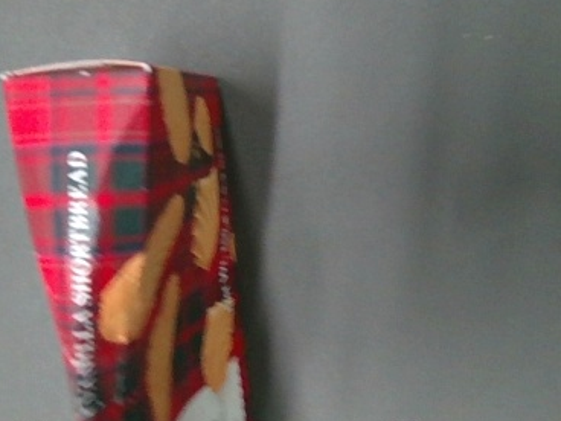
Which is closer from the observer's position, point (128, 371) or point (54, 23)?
point (128, 371)

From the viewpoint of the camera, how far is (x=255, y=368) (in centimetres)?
27.8

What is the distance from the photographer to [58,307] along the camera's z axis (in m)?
0.16

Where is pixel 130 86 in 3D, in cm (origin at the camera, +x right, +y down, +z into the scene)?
(-4.0, -3.3, 15.7)

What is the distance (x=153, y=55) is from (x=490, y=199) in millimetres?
159

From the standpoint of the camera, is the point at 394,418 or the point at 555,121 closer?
the point at 555,121

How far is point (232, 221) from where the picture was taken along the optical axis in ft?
0.87

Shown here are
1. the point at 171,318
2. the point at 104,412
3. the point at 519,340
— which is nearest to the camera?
the point at 104,412

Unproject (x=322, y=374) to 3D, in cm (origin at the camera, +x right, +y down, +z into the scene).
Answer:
(2.0, 7.8, 27.8)

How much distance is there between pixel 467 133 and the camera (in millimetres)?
258

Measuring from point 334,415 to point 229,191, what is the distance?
119 mm

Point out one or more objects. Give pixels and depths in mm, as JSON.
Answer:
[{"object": "box", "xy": [151, 310], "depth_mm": 177}]

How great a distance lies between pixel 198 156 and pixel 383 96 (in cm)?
9.4

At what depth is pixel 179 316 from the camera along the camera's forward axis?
20.2 cm

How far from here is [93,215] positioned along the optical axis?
0.510 ft

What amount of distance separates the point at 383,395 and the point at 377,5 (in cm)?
17.6

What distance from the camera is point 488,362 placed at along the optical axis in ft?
0.90

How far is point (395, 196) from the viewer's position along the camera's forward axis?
26.3cm
